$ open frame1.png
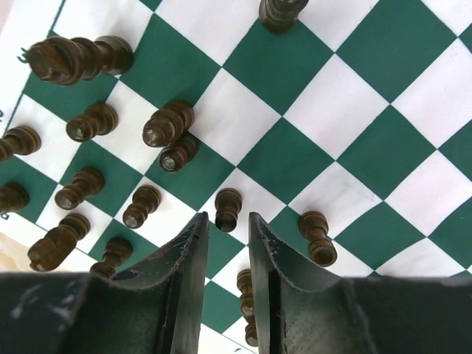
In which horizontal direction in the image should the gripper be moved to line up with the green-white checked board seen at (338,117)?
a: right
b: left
a
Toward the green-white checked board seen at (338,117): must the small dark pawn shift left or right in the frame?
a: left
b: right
b
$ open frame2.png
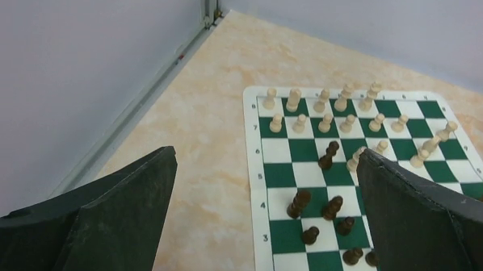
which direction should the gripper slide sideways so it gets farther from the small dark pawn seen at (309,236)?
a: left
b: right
a
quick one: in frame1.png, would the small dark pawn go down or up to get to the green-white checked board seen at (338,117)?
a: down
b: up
b
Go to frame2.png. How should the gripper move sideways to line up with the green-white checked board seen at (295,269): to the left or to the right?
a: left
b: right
b
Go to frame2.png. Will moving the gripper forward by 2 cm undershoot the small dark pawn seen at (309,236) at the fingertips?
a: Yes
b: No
a
